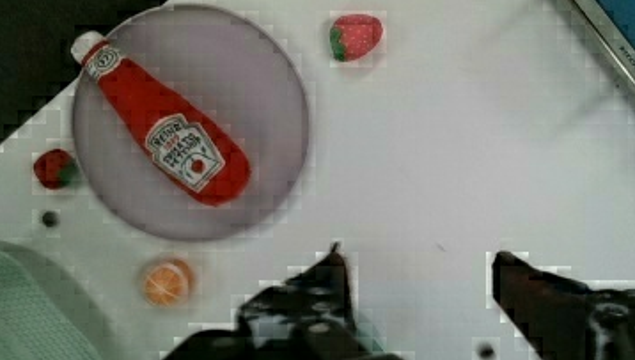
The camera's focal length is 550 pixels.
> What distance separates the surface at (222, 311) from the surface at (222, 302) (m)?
About 0.010 m, straight-line.
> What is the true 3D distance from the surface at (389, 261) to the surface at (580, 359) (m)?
Best guess: 0.477 m.
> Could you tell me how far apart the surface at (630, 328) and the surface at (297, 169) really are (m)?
Close to 0.494 m.
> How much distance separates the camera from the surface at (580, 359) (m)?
Approximately 0.135 m.
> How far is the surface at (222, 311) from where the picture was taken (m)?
It's roughly 0.606 m from the lens.
